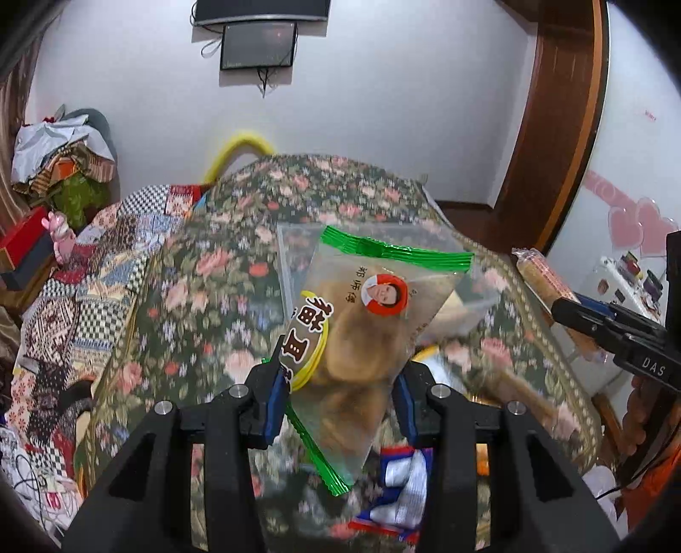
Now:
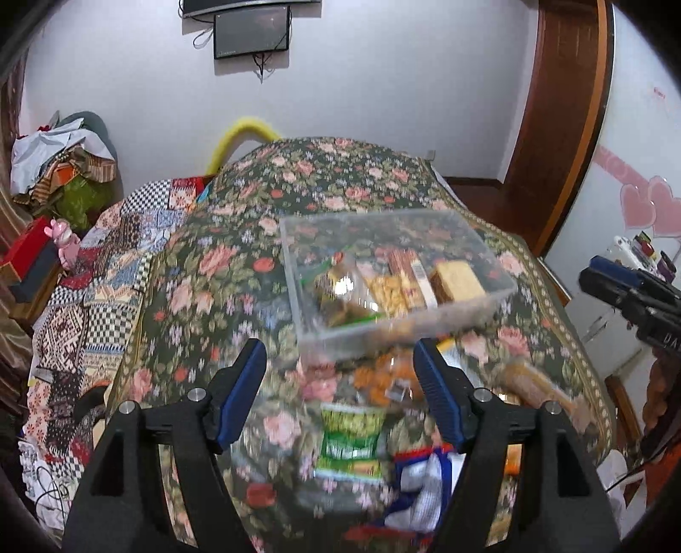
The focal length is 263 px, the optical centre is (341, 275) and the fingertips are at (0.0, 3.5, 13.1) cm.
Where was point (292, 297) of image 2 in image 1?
[284, 300]
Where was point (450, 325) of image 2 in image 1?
[433, 334]
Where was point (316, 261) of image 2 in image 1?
[309, 268]
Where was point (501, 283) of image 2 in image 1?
[485, 298]
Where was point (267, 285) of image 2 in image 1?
[261, 288]
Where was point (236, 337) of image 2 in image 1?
[229, 335]
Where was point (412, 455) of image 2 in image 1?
[395, 452]
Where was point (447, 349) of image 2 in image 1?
[431, 355]
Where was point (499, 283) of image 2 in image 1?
[482, 297]
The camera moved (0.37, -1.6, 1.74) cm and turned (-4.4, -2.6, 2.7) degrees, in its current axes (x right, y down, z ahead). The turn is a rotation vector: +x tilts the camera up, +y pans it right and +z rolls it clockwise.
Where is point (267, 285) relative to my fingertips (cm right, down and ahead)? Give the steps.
In image 1: (261, 288)
Lens distortion: too large to triangulate
Estimated depth ≈ 32.2 cm
Right of the camera ≈ -9.3 cm
Down from the camera ≈ 1.3 cm
Offset = (right, down, depth) - fingertips = (-9.3, 1.3, 32.2) - (0.0, 3.5, 13.1) = (-9.3, -2.2, 19.1) cm
Between the fingers? no
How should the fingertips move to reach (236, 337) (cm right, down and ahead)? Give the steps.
In image 1: (229, 335)
Lens distortion: small
With the camera's turn undone = (229, 335) rotated by (4.4, 2.6, -2.7) degrees = (247, 318)
Parallax in y = 318 - 337 = -19 px
Pixels from centre = 318 - 275 = 43 px
Depth = (focal length · move down - pixels from centre · move ahead) / parallax = (263 · (-1.6) - 43 · 1.74) / (-19) = (-420.8 - 74.82) / (-19) = -495.62 / (-19) = 26.1 cm
Right of the camera ≈ -11.3 cm
Down from the camera ≈ 6.8 cm
Offset = (right, down, depth) - fingertips = (-11.3, 6.8, 26.1) - (0.0, 3.5, 13.1) = (-11.3, 3.3, 13.0) cm
Between the fingers? no
